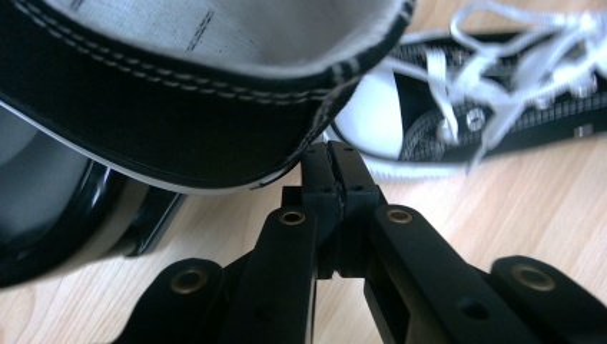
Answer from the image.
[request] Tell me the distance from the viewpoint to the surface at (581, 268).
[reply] ~8.1 inches
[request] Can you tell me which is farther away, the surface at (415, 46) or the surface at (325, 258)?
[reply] the surface at (415, 46)
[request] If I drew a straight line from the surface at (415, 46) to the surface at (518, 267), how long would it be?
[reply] ~6.0 inches
